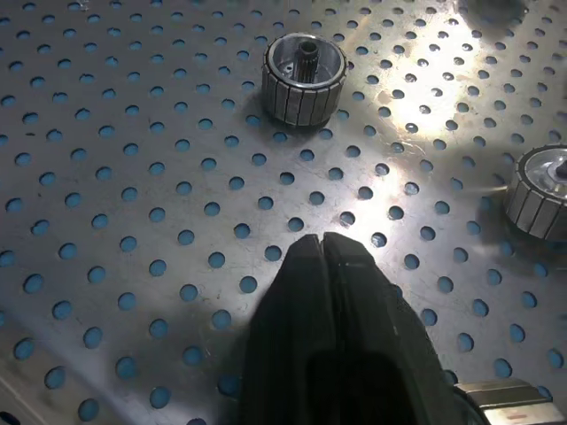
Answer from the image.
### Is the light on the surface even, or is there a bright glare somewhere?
Bright glare toward the upper right

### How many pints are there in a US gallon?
There are 8 pints in a US gallon.

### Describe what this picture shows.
A dark gripper points over a perforated metal surface, with two ridged, round, knob-like parts resting on it and a shiny metallic object partly visible at the lower right.

### Please report the distance between the lens and the metal roller at <303, 79>. Report lengths in millimeters. Tell me briefly.
147 mm.

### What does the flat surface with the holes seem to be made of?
It seems to be made of shiny metal.

### camera to the spot at <138, 136> distance pls
Report lengths in millimeters. Answer in a sentence.
It's about 145 mm away.

